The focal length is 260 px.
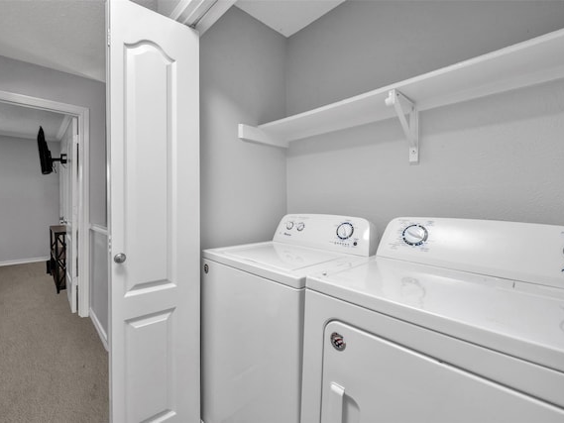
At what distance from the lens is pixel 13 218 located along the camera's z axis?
4.84 m

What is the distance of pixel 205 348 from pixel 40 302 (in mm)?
3108

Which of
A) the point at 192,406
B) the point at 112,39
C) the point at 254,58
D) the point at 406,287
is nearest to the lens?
the point at 406,287

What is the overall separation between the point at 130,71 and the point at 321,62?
3.82 ft

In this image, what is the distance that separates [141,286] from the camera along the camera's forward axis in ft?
3.71

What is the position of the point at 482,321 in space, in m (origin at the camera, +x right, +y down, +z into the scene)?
(0.43, 0.24, 0.56)

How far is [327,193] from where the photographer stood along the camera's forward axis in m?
1.64

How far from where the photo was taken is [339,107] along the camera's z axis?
127 cm

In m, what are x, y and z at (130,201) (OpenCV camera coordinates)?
(-0.66, -0.04, 1.08)

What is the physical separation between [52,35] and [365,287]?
2604 mm

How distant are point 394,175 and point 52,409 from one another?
2.43 meters

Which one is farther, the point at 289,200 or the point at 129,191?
the point at 289,200

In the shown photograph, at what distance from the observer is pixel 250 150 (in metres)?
1.64

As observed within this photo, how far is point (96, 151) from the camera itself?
8.29 ft

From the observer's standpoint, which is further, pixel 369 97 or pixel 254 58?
pixel 254 58

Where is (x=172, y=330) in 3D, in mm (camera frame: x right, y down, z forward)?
(-532, 577, 1224)

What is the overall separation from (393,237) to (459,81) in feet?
2.21

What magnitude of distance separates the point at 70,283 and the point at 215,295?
2.73 meters

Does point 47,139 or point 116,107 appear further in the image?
point 47,139

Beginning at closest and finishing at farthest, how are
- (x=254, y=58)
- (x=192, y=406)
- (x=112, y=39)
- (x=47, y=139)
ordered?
(x=112, y=39) < (x=192, y=406) < (x=254, y=58) < (x=47, y=139)

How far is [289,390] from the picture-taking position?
2.92 feet

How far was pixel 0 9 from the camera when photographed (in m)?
1.50

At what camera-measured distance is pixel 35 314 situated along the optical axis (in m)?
2.71
